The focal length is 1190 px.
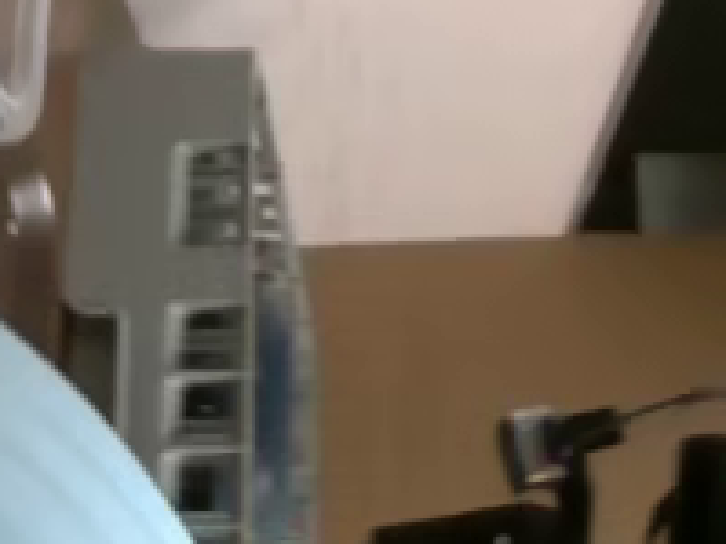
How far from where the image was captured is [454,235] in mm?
1258

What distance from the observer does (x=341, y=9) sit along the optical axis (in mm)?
841

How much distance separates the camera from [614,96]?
99.7 centimetres

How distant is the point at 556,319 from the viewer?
123.9 cm

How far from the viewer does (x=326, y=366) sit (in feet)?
4.01

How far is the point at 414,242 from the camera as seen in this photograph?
1.27 m

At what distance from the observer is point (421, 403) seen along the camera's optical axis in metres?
1.21

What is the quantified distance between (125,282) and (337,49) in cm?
33.0

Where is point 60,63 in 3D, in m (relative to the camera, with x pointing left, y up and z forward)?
(0.165, 0.112, 0.636)

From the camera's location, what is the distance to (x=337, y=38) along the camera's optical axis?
87.7cm

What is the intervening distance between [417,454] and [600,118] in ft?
1.22

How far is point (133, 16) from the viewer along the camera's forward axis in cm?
82.3

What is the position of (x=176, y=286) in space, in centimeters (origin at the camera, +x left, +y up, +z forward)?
(10.0, -0.8, 62.6)

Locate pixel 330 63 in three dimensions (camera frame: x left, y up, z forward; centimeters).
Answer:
(2.8, 15.6, 91.1)
